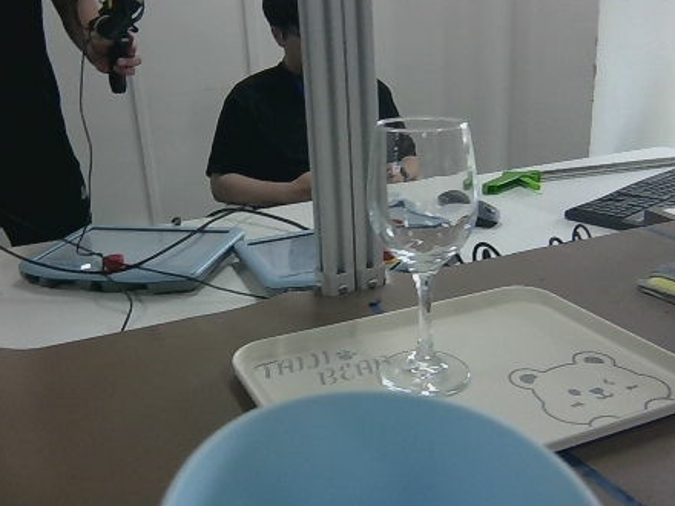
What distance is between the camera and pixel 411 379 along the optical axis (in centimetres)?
53.9

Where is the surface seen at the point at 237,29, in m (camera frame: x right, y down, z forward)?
(-0.351, -0.779, 2.496)

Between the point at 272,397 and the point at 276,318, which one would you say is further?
the point at 276,318

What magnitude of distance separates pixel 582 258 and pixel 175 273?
53.3cm

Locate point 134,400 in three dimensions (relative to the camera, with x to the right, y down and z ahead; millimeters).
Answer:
(-153, 111, 529)

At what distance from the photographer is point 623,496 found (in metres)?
0.417

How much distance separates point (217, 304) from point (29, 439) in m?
0.475

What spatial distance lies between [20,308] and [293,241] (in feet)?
1.339

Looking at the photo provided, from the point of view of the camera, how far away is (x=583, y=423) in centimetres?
48.6

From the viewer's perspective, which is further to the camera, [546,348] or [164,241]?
[164,241]

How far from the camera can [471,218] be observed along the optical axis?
0.493 meters

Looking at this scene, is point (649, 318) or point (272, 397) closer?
point (272, 397)

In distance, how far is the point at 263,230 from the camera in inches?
47.34

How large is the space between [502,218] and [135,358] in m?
0.845

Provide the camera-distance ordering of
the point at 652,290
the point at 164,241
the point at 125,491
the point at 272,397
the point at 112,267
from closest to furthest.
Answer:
the point at 125,491
the point at 272,397
the point at 652,290
the point at 112,267
the point at 164,241

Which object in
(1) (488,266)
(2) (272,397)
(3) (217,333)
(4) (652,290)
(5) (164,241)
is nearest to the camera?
(2) (272,397)

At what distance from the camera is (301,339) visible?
0.599m

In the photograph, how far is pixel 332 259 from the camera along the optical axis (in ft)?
2.259

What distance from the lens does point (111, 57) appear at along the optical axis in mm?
1331

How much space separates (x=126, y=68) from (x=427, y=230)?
1.031 m

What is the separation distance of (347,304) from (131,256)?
50.1 centimetres

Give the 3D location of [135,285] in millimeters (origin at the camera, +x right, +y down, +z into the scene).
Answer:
(-281, 46, 985)

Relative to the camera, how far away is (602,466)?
44.2 centimetres
